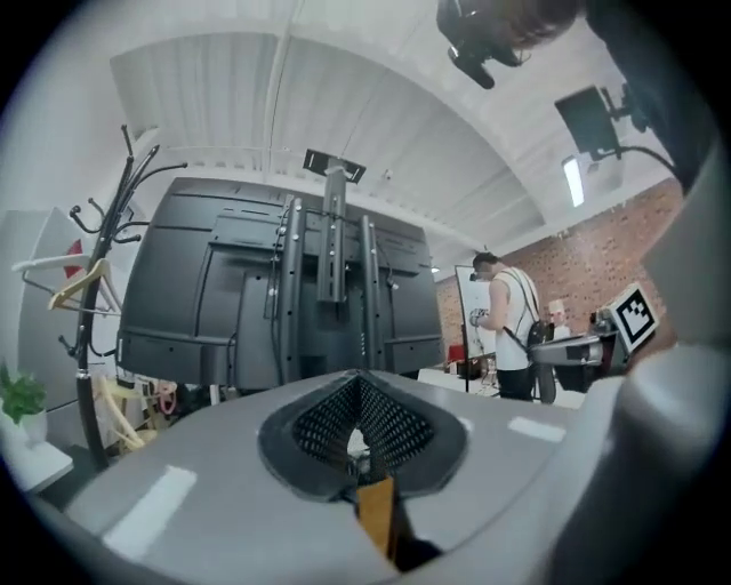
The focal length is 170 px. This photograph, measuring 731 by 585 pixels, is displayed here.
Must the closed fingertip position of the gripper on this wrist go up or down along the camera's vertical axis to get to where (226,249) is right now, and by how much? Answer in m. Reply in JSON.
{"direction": "up", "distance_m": 0.162}

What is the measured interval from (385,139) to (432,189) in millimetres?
996

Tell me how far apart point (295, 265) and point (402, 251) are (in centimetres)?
38.7

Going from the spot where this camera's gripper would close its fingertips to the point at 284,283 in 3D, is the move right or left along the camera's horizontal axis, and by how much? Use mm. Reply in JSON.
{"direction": "left", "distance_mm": 178}

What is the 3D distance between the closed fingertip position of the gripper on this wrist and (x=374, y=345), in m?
0.313

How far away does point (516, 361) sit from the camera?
2.735ft

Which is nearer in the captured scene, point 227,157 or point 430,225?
point 227,157

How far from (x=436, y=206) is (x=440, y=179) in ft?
1.806

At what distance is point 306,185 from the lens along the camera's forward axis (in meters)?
1.843

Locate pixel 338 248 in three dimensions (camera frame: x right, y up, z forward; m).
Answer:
(-0.070, 0.125, 0.484)

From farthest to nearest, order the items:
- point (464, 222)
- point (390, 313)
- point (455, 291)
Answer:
point (455, 291), point (464, 222), point (390, 313)

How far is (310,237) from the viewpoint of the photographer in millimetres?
460

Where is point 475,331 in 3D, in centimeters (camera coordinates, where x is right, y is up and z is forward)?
(103.2, -36.7, 139.5)

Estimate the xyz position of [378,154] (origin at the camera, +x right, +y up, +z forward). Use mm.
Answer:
(170, 1494, 1583)

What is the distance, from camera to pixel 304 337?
1.416 feet

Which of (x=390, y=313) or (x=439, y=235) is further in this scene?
(x=439, y=235)

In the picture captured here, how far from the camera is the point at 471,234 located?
3.185 m

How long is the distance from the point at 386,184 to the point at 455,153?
0.913 m

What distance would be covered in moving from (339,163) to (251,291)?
0.568 metres

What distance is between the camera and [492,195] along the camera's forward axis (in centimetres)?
206.2

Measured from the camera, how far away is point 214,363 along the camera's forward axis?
323 mm

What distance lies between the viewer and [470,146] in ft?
4.540

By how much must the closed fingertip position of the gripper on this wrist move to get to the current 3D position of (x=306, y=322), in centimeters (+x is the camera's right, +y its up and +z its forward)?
(-15.9, -3.0, 33.6)

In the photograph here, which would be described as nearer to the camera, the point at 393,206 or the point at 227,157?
the point at 227,157

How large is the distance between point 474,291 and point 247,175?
2792 millimetres

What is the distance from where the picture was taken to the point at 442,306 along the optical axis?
433.7 cm

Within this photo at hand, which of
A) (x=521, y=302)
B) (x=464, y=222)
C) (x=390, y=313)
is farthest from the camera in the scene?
(x=464, y=222)
